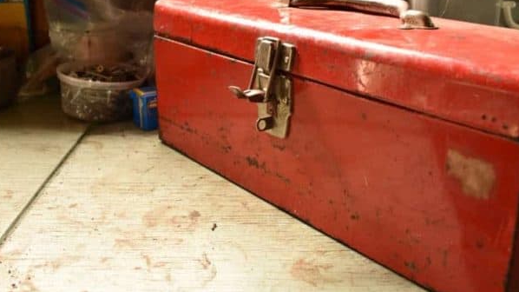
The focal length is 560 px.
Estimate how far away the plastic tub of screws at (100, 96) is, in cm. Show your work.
Opposite edges: (57, 68), (143, 82)
Actual size ≈ 14.1 cm
Size in pixels = sqrt((143 - 57)^2 + (82 - 68)^2) = 87 px
Depth = focal length * actual size / size in pixels = 560 * 14.1 / 87 = 90.8 cm
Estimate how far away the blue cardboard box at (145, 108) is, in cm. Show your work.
Opposite edges: (142, 87), (147, 131)
Actual size ≈ 6.9 cm
Size in pixels = sqrt((147 - 142)^2 + (131 - 87)^2) = 44 px
Depth = focal length * actual size / size in pixels = 560 * 6.9 / 44 = 87.8 cm
